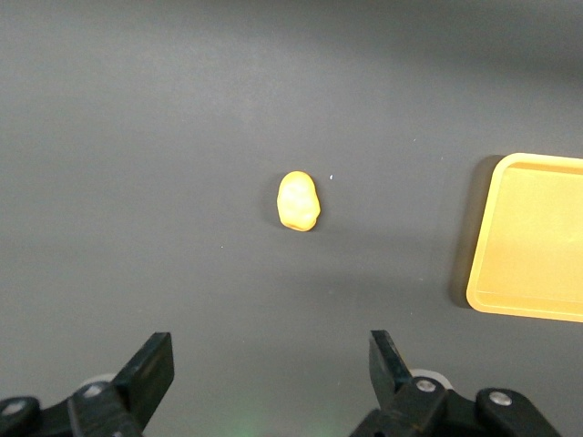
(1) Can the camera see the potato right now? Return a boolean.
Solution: true
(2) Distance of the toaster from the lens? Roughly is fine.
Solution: toaster not found
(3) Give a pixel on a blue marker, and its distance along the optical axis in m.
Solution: blue marker not visible
